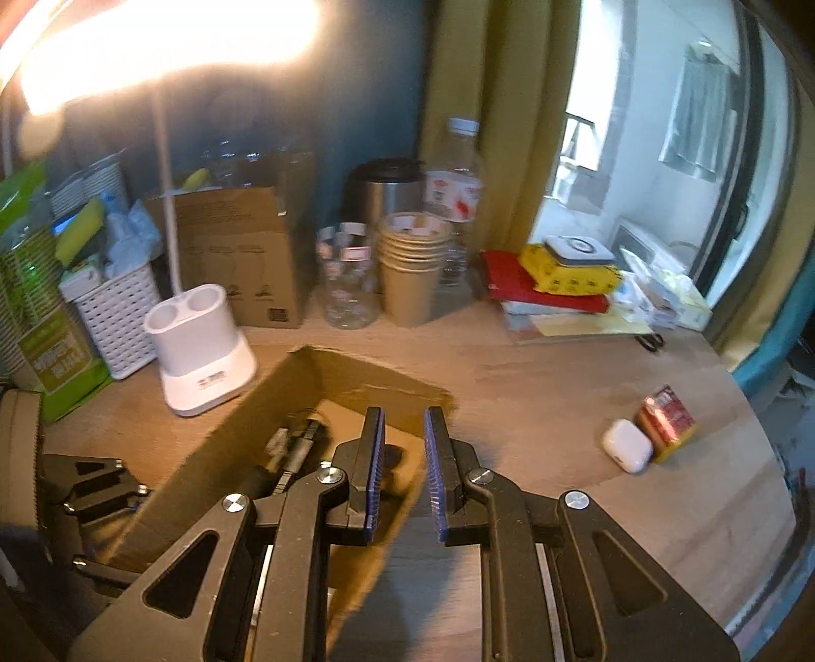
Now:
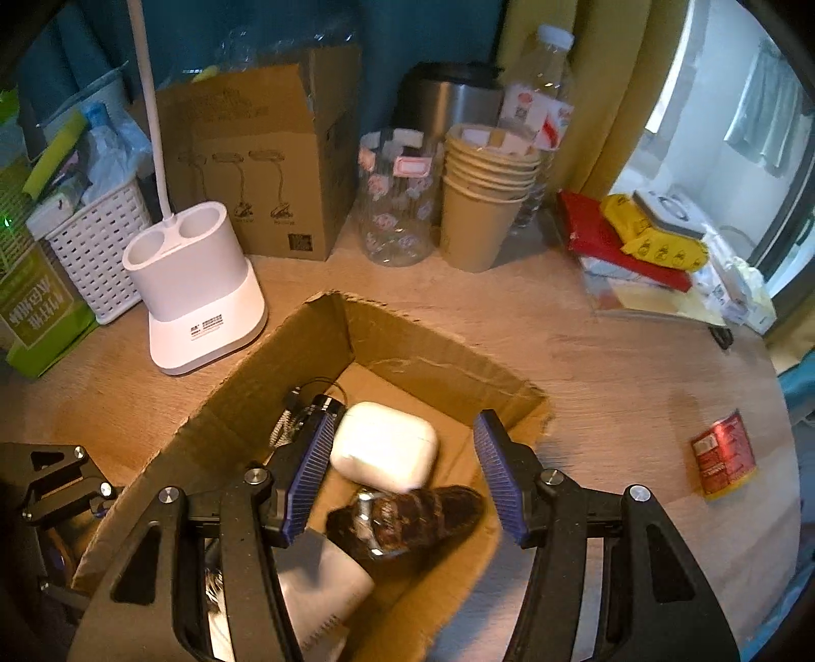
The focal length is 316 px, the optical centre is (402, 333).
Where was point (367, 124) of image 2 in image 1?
[322, 219]
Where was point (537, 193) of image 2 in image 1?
[460, 257]
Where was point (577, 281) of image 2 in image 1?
[501, 322]
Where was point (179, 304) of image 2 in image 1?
[189, 363]
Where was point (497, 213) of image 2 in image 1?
[423, 280]
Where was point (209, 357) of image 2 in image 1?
[215, 402]
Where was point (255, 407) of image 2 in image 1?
[258, 425]
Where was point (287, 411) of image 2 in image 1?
[279, 430]
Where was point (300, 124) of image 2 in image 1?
[275, 227]
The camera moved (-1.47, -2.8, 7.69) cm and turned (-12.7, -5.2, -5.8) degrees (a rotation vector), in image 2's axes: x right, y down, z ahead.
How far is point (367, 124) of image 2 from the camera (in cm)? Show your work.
Same point in image 1: (322, 219)
Lens distortion: too large to triangulate
Depth: about 26.2 cm
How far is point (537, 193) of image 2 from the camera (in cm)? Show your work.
Same point in image 1: (460, 257)
Lens distortion: too large to triangulate
Depth: about 27.4 cm
